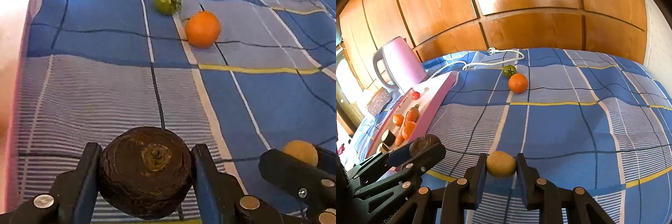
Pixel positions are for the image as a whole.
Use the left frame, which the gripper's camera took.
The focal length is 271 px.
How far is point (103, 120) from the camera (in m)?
0.19
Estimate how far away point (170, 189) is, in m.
0.10
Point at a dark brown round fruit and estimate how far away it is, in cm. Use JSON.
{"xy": [147, 172], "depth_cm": 10.3}
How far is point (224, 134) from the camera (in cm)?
19.8
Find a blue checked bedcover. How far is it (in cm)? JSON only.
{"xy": [257, 89], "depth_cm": 24.4}
